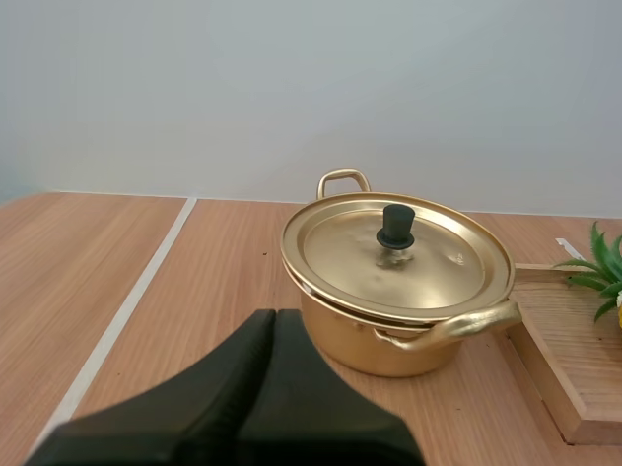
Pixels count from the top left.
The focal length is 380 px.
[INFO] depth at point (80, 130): 45.7cm
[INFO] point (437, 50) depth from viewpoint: 39.9cm
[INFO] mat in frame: N
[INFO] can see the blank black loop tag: N
